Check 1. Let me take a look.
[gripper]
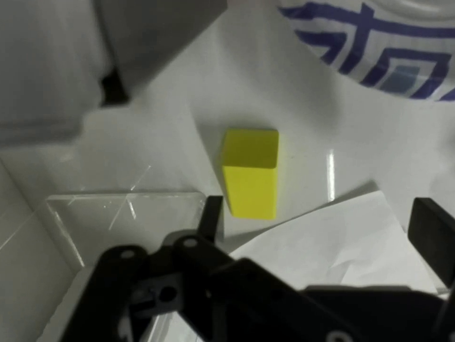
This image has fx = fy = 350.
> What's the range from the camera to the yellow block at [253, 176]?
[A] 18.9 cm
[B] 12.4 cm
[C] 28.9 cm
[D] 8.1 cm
A
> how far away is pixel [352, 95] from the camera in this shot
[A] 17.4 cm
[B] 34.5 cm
A
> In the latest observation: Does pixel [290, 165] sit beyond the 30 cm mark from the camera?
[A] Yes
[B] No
B
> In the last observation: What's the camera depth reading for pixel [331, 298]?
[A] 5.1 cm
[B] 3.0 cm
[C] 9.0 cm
C
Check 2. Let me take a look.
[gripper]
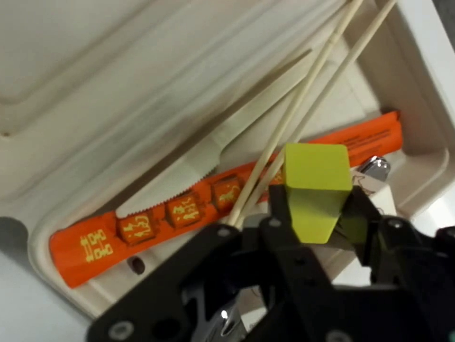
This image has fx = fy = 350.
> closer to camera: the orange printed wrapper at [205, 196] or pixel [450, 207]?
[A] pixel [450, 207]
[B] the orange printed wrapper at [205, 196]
B
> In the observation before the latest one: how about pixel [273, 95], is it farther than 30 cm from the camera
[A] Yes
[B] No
B
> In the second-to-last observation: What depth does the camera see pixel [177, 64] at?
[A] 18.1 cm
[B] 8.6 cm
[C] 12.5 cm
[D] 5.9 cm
A
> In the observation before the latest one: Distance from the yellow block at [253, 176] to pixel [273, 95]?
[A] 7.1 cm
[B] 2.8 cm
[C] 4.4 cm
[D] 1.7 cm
C
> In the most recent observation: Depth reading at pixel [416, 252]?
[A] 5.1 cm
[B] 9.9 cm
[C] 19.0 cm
B
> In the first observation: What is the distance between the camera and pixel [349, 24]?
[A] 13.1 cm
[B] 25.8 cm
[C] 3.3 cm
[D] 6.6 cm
A
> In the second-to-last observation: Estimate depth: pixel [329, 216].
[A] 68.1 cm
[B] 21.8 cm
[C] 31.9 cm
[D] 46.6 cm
B
